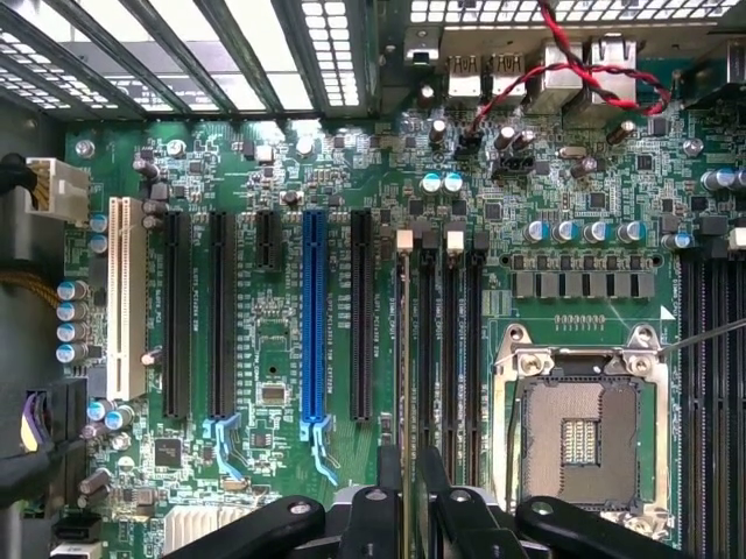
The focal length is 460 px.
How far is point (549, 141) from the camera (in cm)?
20.2
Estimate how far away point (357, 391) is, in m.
0.20
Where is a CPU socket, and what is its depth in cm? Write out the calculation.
Pixel: (578, 431)
Endpoints: (493, 429), (668, 431)
Size in the image = √((668 - 493)² + (431 - 429)²) = 175 px
Actual size ≈ 7.6 cm
Depth = focal length × actual size / size in the image = 460 × 7.6 / 175 = 20.0 cm
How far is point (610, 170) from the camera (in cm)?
20.1
